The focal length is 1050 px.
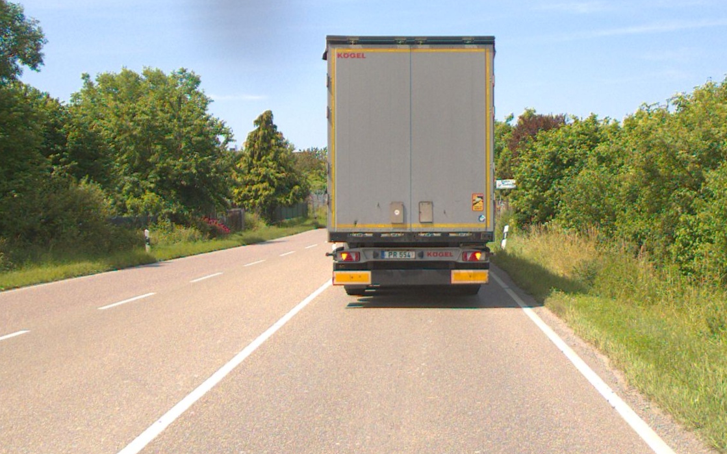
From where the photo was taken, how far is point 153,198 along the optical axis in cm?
4471

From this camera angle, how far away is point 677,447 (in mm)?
6684

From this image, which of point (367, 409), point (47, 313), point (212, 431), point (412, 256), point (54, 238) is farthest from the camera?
point (54, 238)

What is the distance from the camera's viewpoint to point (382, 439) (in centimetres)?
697

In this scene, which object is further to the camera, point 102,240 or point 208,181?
point 208,181

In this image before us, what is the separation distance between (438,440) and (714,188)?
12372 millimetres

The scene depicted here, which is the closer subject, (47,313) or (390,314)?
(390,314)

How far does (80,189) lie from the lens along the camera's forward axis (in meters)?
33.8

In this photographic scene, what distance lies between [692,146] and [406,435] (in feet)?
51.4

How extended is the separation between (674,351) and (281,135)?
6436cm

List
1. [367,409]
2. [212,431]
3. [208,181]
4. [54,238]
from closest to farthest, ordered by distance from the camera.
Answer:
[212,431] → [367,409] → [54,238] → [208,181]

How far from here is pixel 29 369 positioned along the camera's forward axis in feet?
33.9

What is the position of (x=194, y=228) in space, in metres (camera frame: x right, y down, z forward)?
(-7.64, 0.04, 48.30)

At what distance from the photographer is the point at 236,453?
6.71 meters

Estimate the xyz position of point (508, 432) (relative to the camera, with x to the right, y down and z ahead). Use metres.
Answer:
(1.00, 1.35, 7.22)

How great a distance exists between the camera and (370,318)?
1474cm

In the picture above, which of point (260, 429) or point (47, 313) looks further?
point (47, 313)

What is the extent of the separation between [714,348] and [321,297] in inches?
345

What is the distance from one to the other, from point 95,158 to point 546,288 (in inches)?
902

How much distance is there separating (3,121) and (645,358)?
2318 cm

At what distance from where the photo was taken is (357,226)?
612 inches

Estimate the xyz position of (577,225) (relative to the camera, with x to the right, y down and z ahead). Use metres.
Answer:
(5.64, -0.05, 27.27)

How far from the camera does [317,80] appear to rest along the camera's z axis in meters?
15.6
